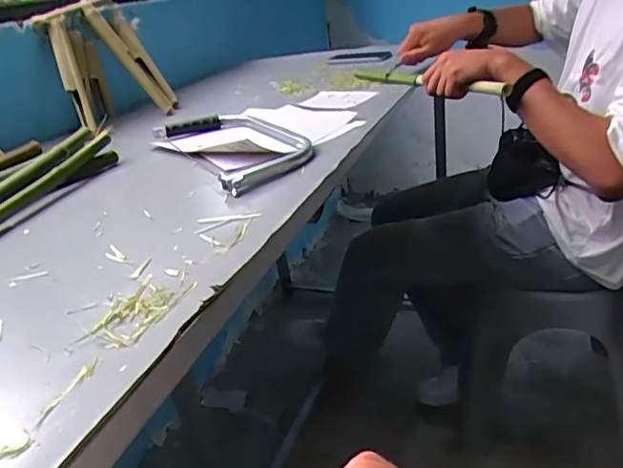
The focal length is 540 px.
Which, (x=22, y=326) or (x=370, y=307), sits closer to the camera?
(x=22, y=326)

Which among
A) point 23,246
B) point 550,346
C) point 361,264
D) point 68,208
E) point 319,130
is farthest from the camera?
point 550,346

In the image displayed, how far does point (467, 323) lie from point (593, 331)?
0.227 m

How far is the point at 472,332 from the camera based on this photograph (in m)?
1.075

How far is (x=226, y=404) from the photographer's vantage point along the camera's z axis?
148.0cm

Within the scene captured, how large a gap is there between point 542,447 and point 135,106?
3.807 ft

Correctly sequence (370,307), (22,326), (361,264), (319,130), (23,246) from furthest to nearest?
(370,307), (361,264), (319,130), (23,246), (22,326)

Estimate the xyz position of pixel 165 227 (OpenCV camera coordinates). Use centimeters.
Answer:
(-15.6, -0.7, 57.3)

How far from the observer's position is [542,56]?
1.134 meters

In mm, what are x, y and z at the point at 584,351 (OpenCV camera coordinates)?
(729, 315, 1435)

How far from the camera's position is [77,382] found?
0.353m

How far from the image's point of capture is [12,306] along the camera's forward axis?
1.543 feet

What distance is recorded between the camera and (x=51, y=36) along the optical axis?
3.323 feet

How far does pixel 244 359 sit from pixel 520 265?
855 mm

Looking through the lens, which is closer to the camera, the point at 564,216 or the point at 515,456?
the point at 564,216

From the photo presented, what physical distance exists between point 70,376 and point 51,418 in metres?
0.038

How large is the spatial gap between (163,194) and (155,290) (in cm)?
24.3

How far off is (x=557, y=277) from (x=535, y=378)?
0.462 meters

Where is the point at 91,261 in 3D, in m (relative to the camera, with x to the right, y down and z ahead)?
(-0.217, 0.027, 0.530)

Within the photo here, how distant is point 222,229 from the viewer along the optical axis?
54.0cm

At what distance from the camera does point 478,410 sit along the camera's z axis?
3.913 feet

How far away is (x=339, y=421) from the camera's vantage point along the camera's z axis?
1315 mm

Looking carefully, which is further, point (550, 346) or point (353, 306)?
point (550, 346)
